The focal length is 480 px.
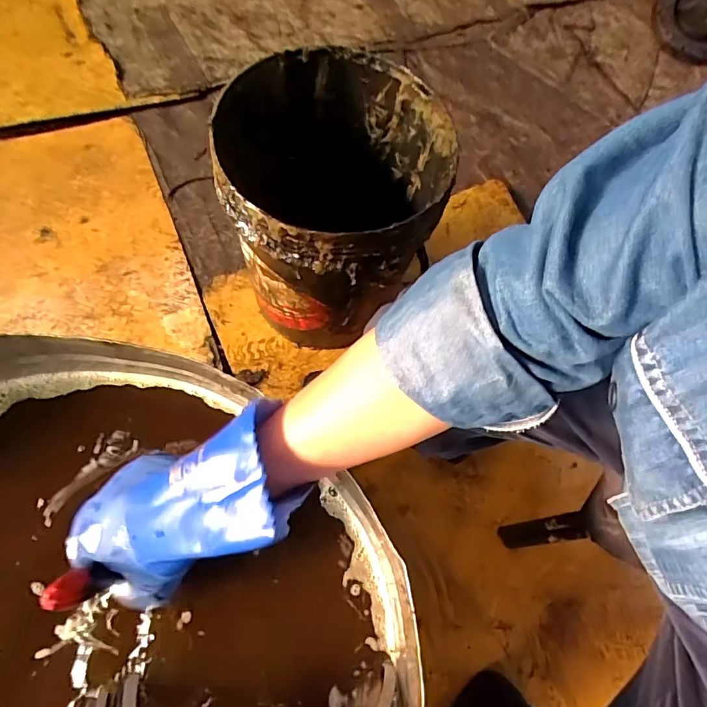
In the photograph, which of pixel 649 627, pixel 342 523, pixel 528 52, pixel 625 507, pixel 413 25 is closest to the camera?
pixel 625 507

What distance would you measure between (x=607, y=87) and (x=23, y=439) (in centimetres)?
139.0

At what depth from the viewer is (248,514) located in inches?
11.22

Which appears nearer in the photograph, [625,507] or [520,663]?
[625,507]

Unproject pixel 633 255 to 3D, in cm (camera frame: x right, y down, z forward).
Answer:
(12.2, -4.2, 20.6)

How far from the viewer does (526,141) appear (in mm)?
1006

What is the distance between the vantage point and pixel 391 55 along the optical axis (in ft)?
3.101

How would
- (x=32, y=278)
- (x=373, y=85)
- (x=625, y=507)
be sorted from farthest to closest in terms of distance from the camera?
(x=32, y=278)
(x=373, y=85)
(x=625, y=507)

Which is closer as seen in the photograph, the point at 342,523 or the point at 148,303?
the point at 342,523

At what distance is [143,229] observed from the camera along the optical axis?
0.877 meters

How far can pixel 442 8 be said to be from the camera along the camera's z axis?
102.4cm

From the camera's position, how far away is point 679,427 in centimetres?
22.3

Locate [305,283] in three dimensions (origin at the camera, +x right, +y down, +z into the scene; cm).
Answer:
(-6.2, -9.0, 61.6)

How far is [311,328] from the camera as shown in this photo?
0.732 meters

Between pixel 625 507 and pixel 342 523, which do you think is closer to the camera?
pixel 625 507

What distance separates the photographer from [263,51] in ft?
3.221

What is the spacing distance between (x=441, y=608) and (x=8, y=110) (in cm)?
123.2

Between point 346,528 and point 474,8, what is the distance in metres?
1.136

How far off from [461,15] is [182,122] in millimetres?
640

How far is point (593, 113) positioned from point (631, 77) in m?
0.230

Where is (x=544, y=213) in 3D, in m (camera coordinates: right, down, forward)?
(0.098, -0.072, 0.244)

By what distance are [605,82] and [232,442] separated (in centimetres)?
133.4

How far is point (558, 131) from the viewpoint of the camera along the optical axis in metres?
1.051
